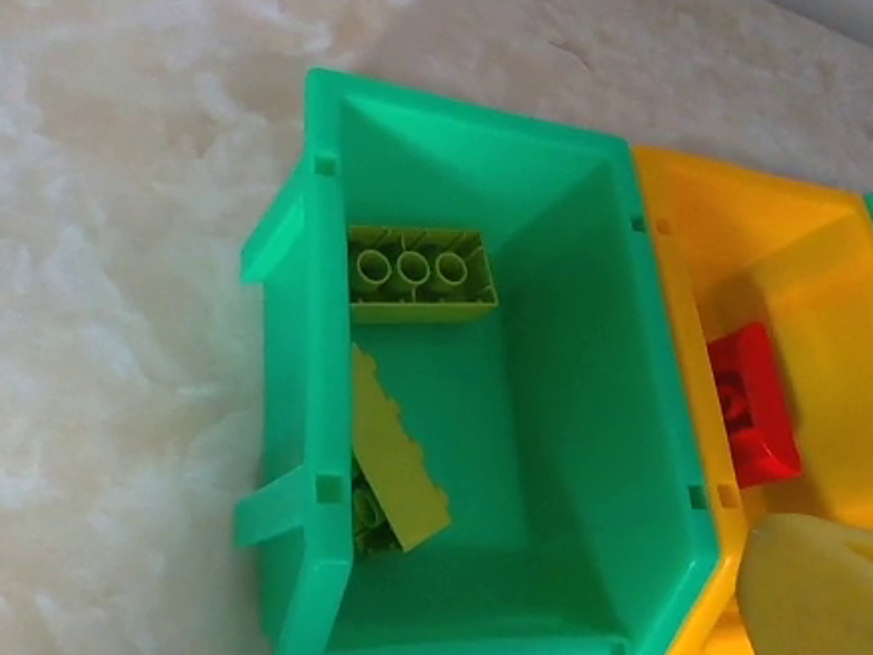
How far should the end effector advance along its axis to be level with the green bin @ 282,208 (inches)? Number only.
6

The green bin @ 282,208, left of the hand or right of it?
left

